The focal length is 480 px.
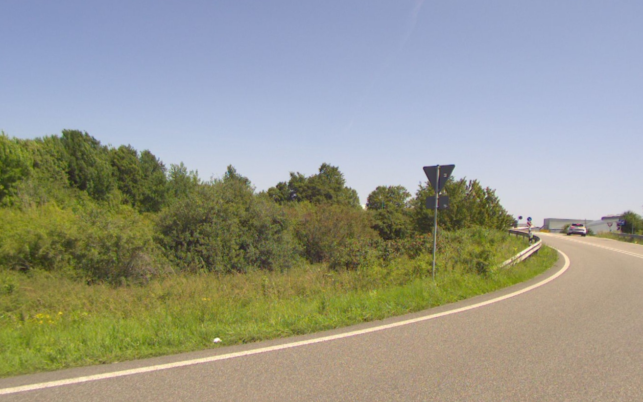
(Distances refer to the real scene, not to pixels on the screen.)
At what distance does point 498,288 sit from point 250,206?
526 inches

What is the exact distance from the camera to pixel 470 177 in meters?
40.1

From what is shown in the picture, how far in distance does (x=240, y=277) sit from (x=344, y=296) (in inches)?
143

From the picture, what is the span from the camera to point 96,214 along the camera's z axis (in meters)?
23.1

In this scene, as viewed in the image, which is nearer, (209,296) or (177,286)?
(209,296)

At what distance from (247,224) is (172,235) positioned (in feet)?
12.6

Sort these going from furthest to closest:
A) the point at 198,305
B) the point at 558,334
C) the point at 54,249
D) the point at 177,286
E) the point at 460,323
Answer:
the point at 54,249
the point at 177,286
the point at 198,305
the point at 460,323
the point at 558,334

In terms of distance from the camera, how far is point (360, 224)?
103 ft

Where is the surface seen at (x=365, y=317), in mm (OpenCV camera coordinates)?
(721, 1910, 8303)

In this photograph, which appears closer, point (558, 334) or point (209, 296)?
point (558, 334)

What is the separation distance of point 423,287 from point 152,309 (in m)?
5.70

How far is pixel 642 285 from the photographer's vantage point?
13.6 meters

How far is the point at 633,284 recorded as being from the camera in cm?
1368

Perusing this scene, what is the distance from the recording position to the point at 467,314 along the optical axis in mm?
8625

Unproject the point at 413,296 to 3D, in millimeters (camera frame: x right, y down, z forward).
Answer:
(1804, 1845, 9869)

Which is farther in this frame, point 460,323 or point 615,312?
point 615,312

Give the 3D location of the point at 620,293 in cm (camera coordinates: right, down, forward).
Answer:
(680, 207, 1188)

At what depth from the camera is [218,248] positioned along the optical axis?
20383 millimetres

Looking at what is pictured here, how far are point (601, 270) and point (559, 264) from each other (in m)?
1.96

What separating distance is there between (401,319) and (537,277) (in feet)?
27.7

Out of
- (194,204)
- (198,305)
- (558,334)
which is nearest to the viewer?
(558,334)

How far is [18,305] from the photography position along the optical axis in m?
8.13

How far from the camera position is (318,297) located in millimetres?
9377
